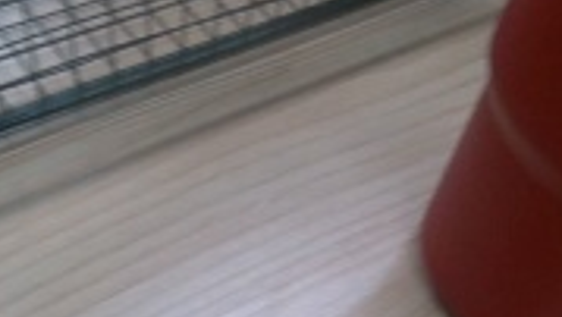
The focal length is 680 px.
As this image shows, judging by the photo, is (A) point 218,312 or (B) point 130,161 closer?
(A) point 218,312

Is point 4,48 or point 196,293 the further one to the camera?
point 4,48

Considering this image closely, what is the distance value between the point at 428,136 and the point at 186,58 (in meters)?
0.089

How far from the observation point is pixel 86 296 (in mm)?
180

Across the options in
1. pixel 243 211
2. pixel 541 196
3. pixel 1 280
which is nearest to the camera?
pixel 541 196

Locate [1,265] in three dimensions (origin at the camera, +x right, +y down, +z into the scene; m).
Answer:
(-0.077, 0.029, 0.182)

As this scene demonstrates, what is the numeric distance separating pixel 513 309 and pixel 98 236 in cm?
11.5

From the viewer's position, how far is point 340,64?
261 millimetres

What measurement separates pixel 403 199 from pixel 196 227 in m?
0.068

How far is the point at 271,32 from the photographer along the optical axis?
264 millimetres

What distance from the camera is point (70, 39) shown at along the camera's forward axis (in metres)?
0.249

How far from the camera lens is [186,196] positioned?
8.22 inches

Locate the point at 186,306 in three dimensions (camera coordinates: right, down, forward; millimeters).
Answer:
(-26, 41, 184)

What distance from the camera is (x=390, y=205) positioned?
0.219 m

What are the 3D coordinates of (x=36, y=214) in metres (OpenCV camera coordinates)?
(-0.071, 0.017, 0.195)

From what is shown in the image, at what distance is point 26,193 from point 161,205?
40 mm

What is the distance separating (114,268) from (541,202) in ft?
0.367

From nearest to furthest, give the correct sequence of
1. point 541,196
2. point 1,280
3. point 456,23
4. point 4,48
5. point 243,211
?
point 541,196 → point 1,280 → point 243,211 → point 4,48 → point 456,23

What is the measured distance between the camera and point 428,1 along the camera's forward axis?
0.297m

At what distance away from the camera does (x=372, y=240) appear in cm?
20.9

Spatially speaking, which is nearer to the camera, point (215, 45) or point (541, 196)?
point (541, 196)

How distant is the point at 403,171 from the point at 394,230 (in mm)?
26

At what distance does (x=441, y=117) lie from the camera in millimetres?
250
